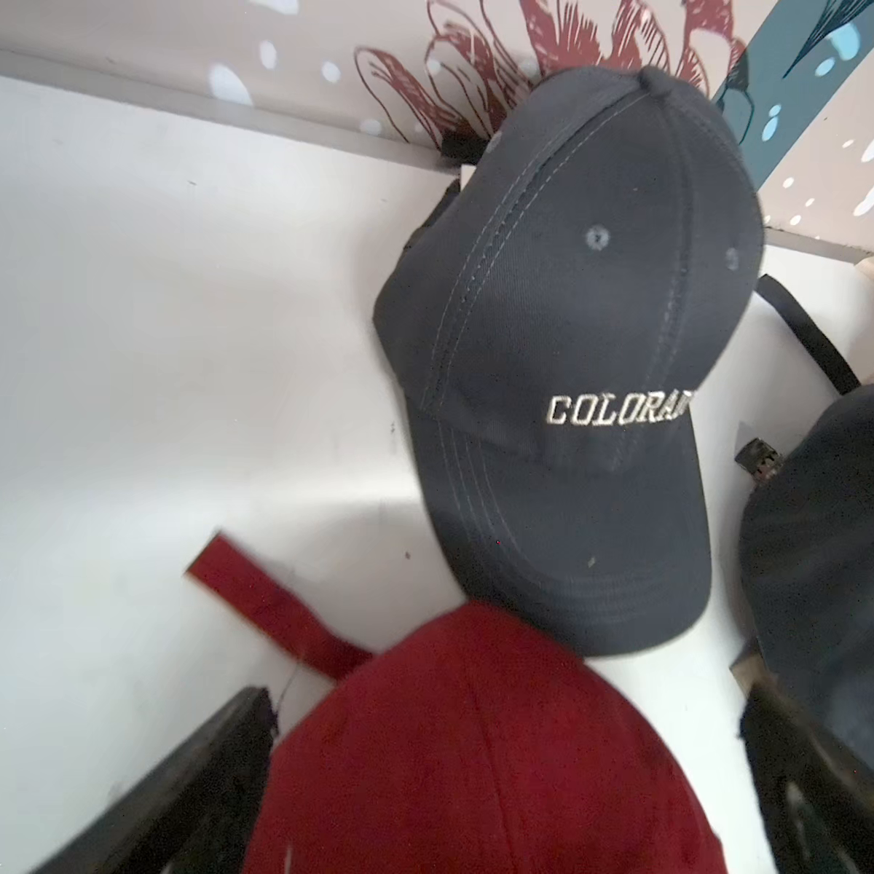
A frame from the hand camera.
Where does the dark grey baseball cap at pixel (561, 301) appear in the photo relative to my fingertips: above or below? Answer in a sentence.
The dark grey baseball cap at pixel (561, 301) appears above the fingertips in the photo.
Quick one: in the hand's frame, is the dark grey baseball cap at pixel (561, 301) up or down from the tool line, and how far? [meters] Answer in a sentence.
In gripper coordinates, the vertical correction needed to align with the dark grey baseball cap at pixel (561, 301) is 0.046 m up.
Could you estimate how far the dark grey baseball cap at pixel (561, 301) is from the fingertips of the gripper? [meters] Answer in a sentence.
From the fingertips, the distance to the dark grey baseball cap at pixel (561, 301) comes to 0.125 m.
